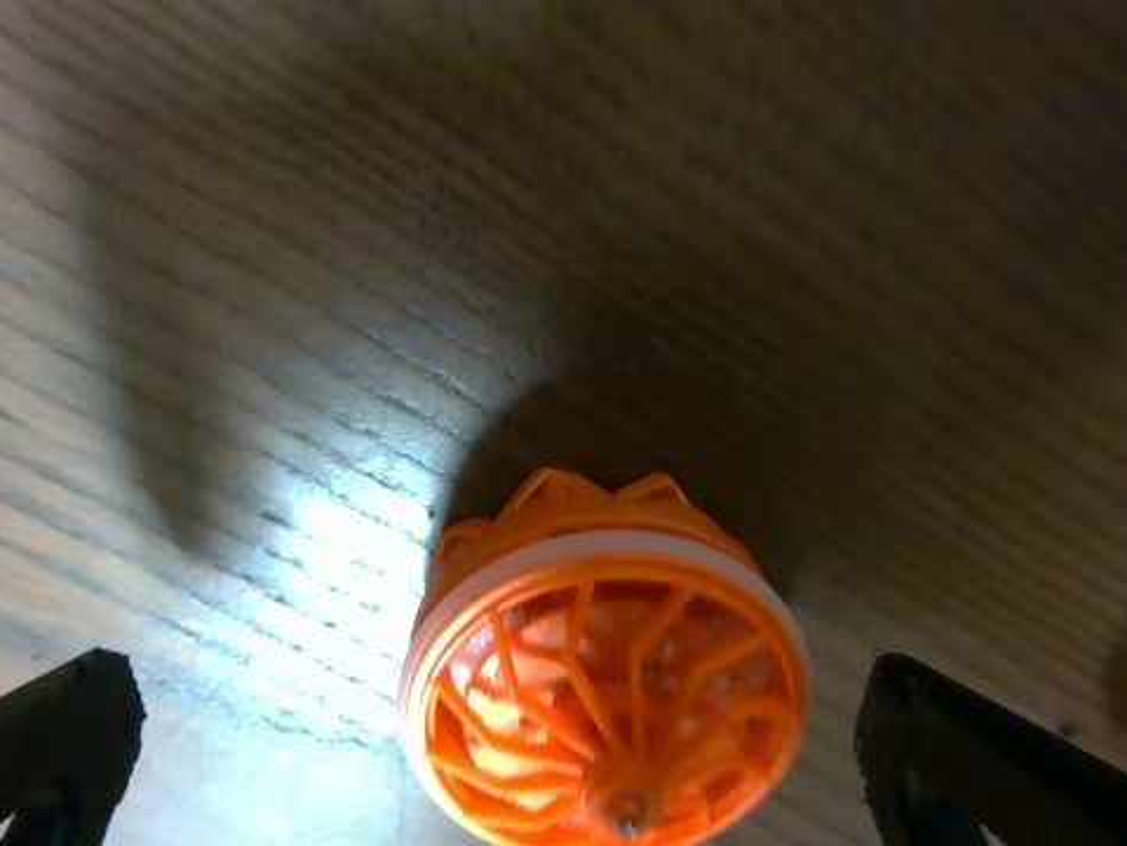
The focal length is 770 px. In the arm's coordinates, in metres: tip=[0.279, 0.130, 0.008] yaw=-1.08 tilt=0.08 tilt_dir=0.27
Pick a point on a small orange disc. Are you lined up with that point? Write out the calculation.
Small orange disc: at (604, 696)
Where the gripper would land: (481, 694)
Error right in the image ≈ 0.014 m
Error up in the image ≈ 0.003 m
Image right, in the arm's axes = (cos(yaw), sin(yaw)) = (cos(-1.08), sin(-1.08)) = (0.471, -0.882)
Image up, in the arm's axes = (-sin(yaw), cos(yaw)) = (0.882, 0.471)
Move = error right * image right + error up * image up = 0.014 * (0.471, -0.882) + 0.003 * (0.882, 0.471) = (0.009, -0.011) m
New position = tip + move = (0.279, 0.130) + (0.009, -0.011) = (0.288, 0.119) m
Distance to move = sqrt(0.009^2 + (-0.011)^2) = 0.014 m
Lined up (within 0.02 m)? 0.014 < 0.02, so yes
